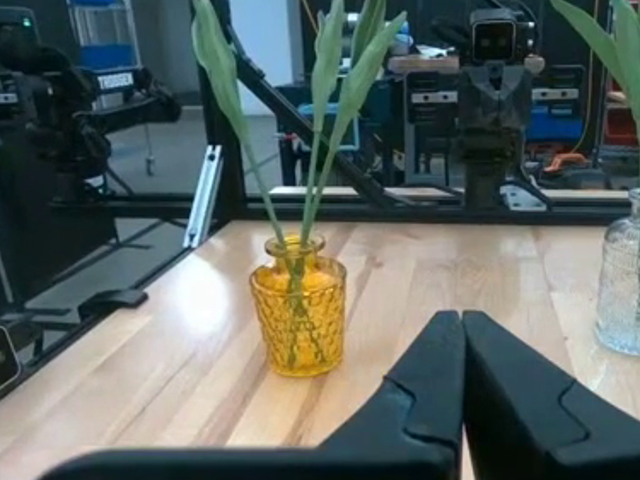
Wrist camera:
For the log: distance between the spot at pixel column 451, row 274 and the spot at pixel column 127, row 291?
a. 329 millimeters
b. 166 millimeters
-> a
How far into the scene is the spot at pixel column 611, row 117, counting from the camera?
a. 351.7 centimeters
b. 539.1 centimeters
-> a
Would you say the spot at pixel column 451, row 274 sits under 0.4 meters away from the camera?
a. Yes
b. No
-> b
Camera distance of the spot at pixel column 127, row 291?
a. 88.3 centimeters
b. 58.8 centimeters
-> b
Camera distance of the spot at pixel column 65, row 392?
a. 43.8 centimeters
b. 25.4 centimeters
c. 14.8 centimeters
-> a
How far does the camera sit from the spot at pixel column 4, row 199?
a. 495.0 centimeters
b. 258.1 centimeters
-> b
